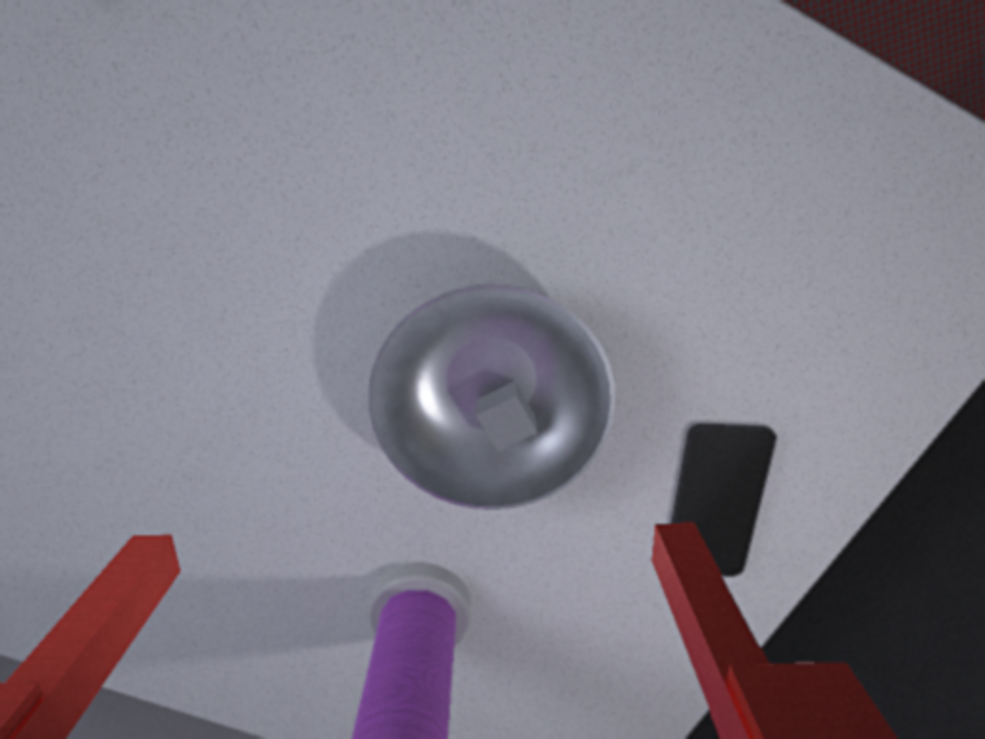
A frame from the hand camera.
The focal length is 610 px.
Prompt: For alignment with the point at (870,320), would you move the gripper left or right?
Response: right

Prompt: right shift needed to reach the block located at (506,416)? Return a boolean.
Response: true

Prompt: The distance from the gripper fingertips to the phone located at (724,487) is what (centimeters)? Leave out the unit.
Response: 41.3

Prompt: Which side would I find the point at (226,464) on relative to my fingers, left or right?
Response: left

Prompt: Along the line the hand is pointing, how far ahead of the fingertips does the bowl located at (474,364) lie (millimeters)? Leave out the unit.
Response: 313

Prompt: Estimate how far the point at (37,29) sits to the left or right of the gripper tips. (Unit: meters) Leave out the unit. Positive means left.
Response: 0.262

